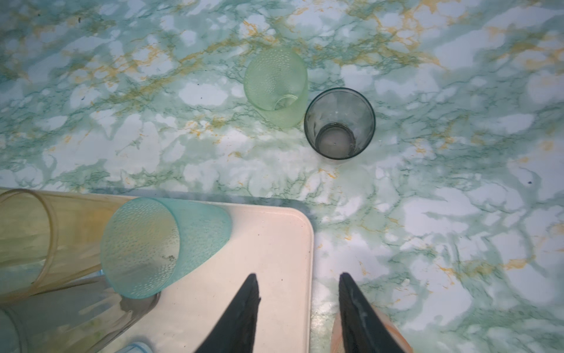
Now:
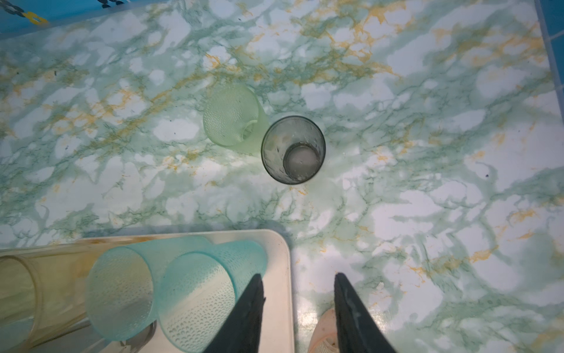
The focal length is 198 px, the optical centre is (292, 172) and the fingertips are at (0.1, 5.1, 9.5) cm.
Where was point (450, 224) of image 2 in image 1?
[486, 228]
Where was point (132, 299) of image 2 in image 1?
[146, 259]
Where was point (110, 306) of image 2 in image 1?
[125, 262]
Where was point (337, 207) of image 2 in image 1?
[368, 195]
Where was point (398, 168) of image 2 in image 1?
[436, 164]
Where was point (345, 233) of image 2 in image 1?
[374, 223]
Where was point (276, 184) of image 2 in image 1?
[305, 164]
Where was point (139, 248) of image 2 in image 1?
[165, 202]
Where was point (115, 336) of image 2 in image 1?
[130, 293]
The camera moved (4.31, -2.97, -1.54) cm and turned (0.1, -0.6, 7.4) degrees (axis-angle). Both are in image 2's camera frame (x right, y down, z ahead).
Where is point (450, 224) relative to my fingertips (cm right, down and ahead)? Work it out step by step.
Match in image 1: (486, 228)
Lens distortion: small
Without the rotation = (486, 228) rotated by (-0.1, 0.6, -7.4) degrees = (496, 203)
Disparity in x = 496 − 450 = 46 px
Pixels from centre = 496 − 292 = 204 px
Depth = (focal length × move right − pixels from centre × move ahead) ÷ disparity = (198 × 4.31 − 204 × (-1.54)) ÷ 46 = (853.38 − (-314.16)) ÷ 46 = 1167.54 ÷ 46 = 25.4 cm
Right of the camera ≈ 20.2 cm
Down from the camera ≈ 6.3 cm
From the fingertips = (right, down, depth) − fingertips = (20.2, 6.3, 25.4) − (0.1, 5.1, 9.5) = (20.1, 1.2, 15.9) cm
Would closing now pinch that exact spot? no
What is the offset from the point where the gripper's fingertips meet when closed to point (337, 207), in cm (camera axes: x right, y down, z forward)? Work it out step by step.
Match in image 1: (368, 195)
Lens distortion: small
Without the rotation = (368, 195) rotated by (-0.1, 0.6, -7.4) degrees = (373, 185)
Disparity in x = 373 − 337 = 36 px
Pixels from centre = 373 − 292 = 81 px
Depth = (focal length × move right − pixels from centre × move ahead) ÷ disparity = (198 × 4.31 − 81 × (-1.54)) ÷ 36 = (853.38 − (-124.74)) ÷ 36 = 978.12 ÷ 36 = 27.2 cm
Right of the camera ≈ 6.2 cm
Down from the camera ≈ 4.5 cm
From the fingertips = (right, down, depth) − fingertips = (6.2, 4.5, 27.2) − (0.1, 5.1, 9.5) = (6.1, -0.6, 17.7) cm
Would closing now pinch that exact spot? no
